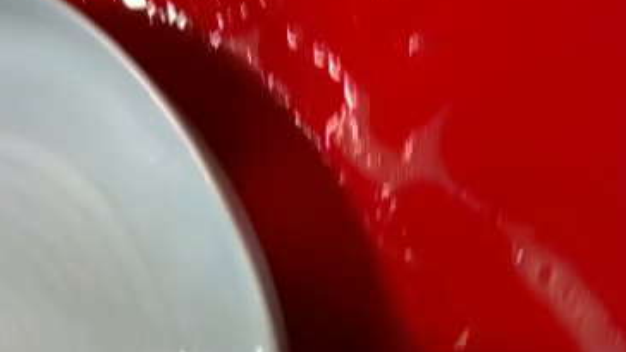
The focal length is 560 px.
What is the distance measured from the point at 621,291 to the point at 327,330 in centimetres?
5.3

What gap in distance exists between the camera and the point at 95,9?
12.4 cm

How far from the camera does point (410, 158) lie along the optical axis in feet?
0.333

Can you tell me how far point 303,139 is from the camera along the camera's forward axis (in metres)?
0.109

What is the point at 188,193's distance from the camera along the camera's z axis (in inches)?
4.46

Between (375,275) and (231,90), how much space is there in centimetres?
4.7

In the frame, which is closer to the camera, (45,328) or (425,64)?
(425,64)

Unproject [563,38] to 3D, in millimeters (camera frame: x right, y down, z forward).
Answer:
(41, -22, 91)

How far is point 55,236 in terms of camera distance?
0.128 m

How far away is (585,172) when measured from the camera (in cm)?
9.1

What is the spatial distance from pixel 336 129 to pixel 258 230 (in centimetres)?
2.6

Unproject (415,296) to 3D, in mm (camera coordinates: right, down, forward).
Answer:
(19, 22, 103)

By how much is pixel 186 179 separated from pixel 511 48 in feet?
0.216

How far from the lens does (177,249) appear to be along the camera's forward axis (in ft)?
0.380

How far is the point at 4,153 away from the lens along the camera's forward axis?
132 mm

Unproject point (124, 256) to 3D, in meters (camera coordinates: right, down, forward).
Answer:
(-0.041, 0.018, 0.121)

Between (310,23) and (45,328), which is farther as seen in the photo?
(45,328)

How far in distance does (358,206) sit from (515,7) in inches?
1.74

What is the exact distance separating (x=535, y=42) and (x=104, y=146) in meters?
0.088

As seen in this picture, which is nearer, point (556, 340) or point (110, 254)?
point (556, 340)

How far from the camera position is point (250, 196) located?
114 mm
